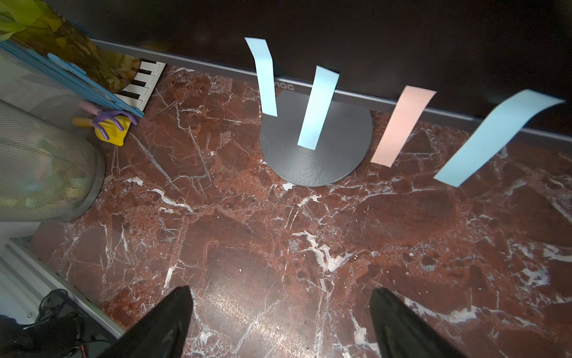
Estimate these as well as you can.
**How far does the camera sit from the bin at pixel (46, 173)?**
0.381 m or so.

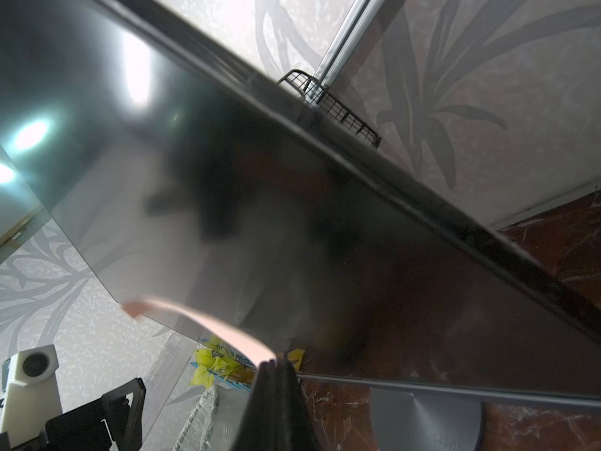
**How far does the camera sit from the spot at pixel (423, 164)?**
0.474 m or so.

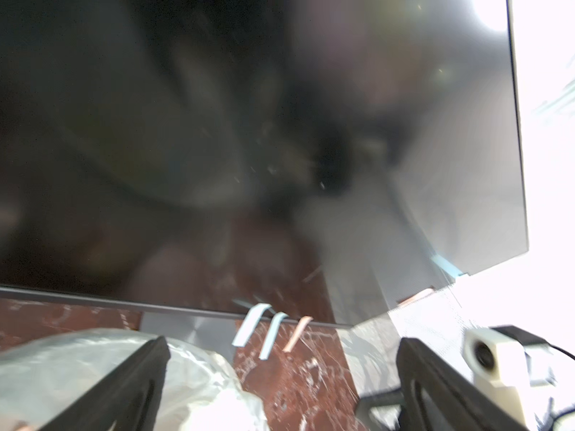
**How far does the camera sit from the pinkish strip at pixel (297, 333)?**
0.435 m or so.

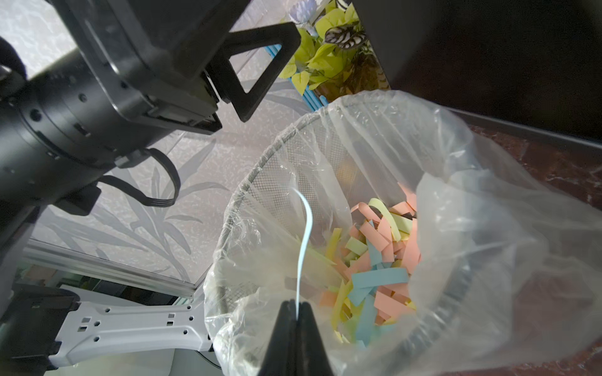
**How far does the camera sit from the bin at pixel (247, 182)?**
0.272 m or so.

